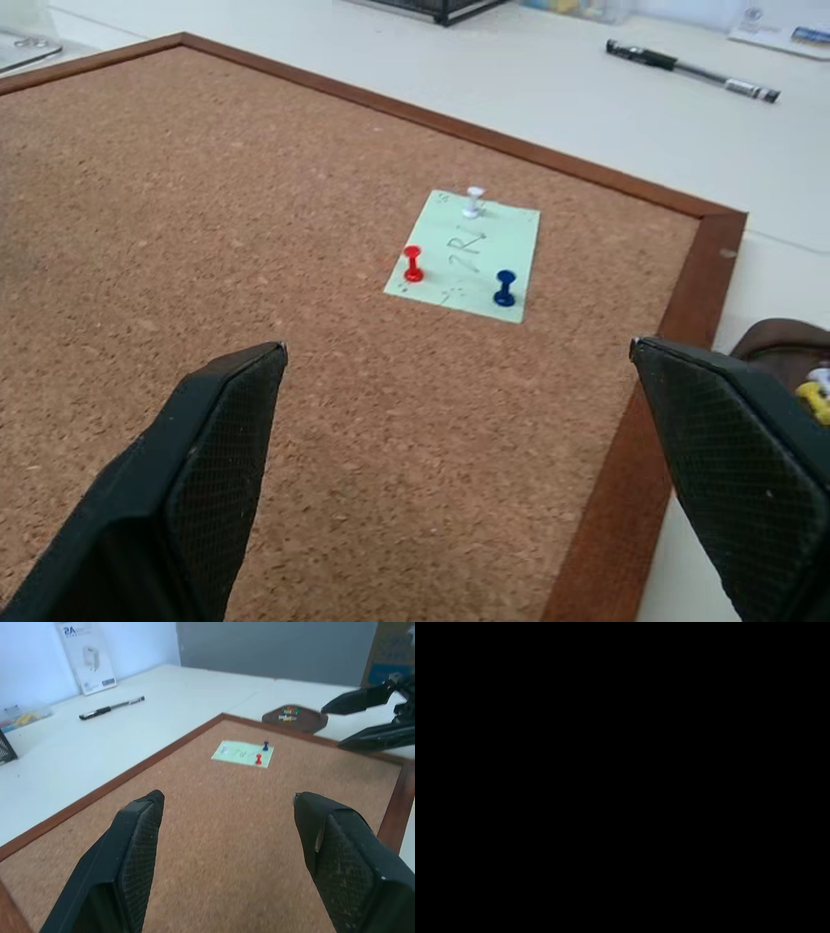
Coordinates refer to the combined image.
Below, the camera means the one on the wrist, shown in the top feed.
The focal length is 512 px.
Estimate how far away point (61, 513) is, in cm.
12.0
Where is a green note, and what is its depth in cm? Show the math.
Location: (462, 256)
Edge pixels: (407, 241), (531, 268)
Size in the image = √((531 - 407)² + (268 - 241)²) = 127 px
True size ≈ 5.0 cm
Distance = focal length · true size / size in the image = 512 · 5.0 / 127 = 20.2 cm
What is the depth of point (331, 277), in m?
0.188
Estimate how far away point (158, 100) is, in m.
0.291
